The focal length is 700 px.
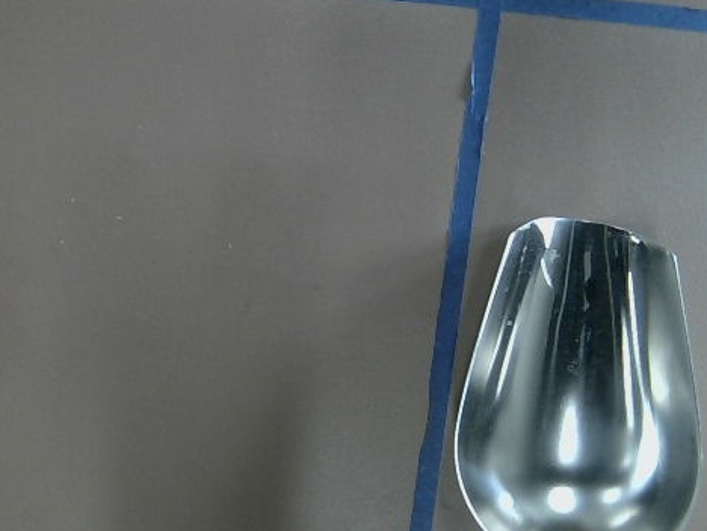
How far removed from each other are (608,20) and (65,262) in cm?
27.0

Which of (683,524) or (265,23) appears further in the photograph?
(265,23)

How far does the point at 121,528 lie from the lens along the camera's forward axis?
1.050 feet

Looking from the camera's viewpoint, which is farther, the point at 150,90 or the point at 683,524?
the point at 150,90

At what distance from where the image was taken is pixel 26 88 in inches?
12.67

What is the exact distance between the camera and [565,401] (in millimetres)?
301

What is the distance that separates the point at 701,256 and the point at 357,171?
15.9 centimetres

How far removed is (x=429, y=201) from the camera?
321mm

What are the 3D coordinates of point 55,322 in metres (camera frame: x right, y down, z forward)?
(-0.140, 0.027, 0.321)

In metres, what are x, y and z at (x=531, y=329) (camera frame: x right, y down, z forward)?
(0.077, 0.028, 0.307)

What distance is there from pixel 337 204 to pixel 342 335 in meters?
0.06

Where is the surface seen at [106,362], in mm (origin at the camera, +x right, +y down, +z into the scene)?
(-116, 45, 321)

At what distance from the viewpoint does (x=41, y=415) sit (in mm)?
321

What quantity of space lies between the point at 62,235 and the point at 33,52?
86mm

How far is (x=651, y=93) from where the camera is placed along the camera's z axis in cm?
32.1

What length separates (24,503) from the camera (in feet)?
1.05

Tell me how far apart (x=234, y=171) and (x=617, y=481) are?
214 millimetres

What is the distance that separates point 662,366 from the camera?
0.30 metres

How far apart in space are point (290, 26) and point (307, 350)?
148 mm

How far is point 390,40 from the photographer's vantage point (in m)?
0.32

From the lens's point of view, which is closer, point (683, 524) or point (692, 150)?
point (683, 524)
